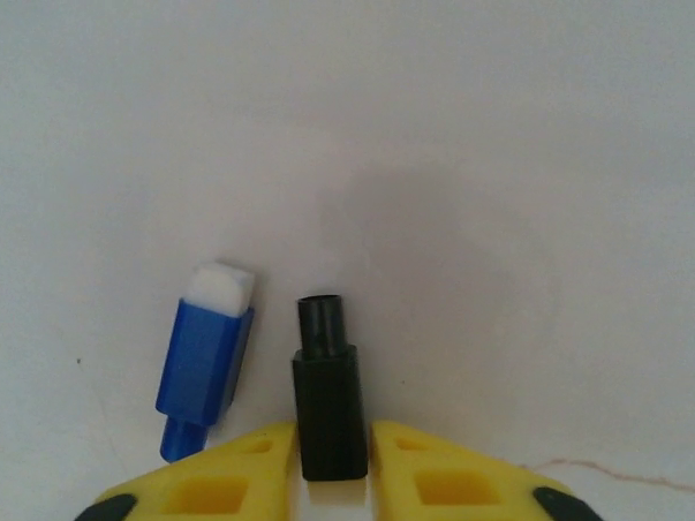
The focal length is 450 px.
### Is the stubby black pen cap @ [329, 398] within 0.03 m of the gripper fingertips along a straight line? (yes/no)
yes

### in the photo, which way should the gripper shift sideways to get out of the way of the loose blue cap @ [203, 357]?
right

